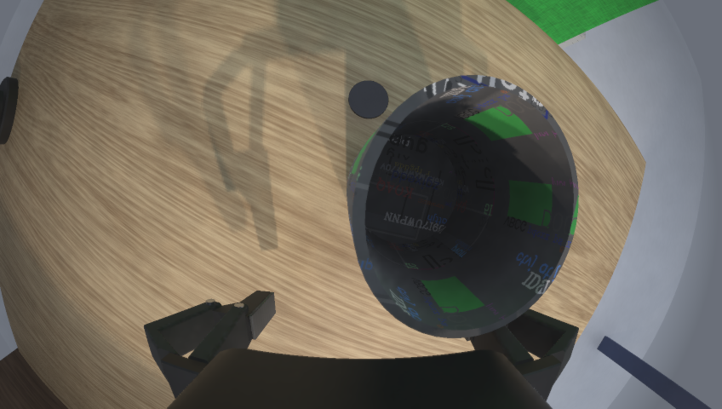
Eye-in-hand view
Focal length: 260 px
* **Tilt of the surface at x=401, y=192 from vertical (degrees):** 90
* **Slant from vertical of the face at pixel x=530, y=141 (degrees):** 1
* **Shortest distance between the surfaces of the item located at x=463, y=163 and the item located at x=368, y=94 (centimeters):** 1.0
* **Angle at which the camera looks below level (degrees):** 81
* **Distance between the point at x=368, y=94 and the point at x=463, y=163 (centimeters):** 6.4
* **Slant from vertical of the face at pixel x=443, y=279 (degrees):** 1
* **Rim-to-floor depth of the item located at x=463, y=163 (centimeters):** 8.4
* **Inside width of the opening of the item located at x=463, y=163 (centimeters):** 6.5
